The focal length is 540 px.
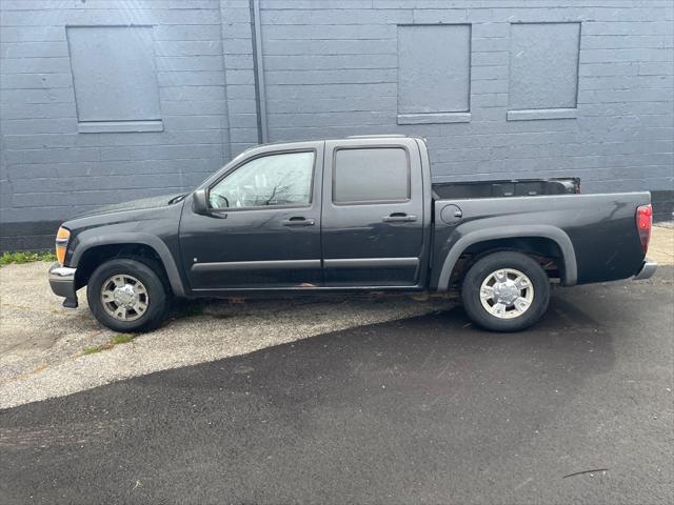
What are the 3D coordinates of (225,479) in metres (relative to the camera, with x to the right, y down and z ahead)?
(-0.60, 1.22, 2.92)

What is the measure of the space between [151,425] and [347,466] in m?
1.35

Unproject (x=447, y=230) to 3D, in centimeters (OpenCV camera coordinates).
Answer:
(96, -19, 477)

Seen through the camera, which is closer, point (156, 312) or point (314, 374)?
point (314, 374)

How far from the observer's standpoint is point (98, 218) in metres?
5.01

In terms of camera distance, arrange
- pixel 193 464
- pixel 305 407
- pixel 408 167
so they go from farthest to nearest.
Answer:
pixel 408 167 > pixel 305 407 > pixel 193 464

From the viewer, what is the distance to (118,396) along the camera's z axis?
391 cm

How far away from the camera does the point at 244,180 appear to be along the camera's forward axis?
194 inches

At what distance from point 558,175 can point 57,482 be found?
8.82 meters

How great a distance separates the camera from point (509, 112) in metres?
9.10

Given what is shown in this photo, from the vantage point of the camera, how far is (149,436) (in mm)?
3373

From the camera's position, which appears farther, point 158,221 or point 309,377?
point 158,221

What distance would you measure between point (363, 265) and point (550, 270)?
179 centimetres

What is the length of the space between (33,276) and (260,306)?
3.74 m

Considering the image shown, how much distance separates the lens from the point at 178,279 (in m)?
4.97

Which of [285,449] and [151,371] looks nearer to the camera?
[285,449]

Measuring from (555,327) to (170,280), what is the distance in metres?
3.59

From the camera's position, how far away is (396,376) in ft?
13.5

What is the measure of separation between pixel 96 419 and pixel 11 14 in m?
7.25

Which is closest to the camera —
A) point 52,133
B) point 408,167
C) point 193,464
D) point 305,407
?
point 193,464

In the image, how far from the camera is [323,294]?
5.04m

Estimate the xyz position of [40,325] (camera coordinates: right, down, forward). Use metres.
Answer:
(-2.99, 0.74, 5.50)

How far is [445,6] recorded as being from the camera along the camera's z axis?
28.4 feet
